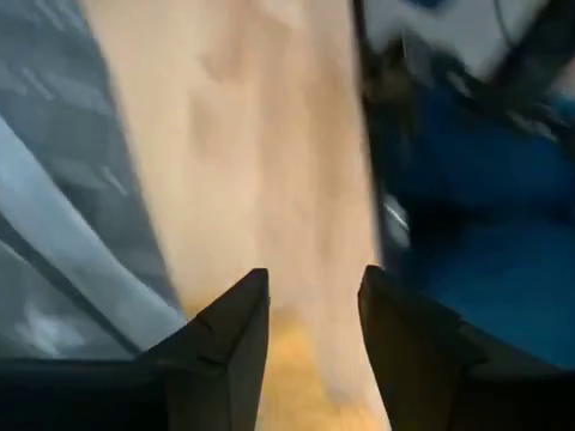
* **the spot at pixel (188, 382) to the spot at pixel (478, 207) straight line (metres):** 0.581
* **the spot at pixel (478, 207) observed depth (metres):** 0.552
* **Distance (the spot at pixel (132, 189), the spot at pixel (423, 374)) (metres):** 0.187
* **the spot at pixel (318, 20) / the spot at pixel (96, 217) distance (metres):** 0.272
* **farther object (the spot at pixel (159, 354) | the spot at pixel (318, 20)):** spot at pixel (318, 20)
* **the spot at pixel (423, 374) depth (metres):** 0.068
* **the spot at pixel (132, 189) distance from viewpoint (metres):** 0.213
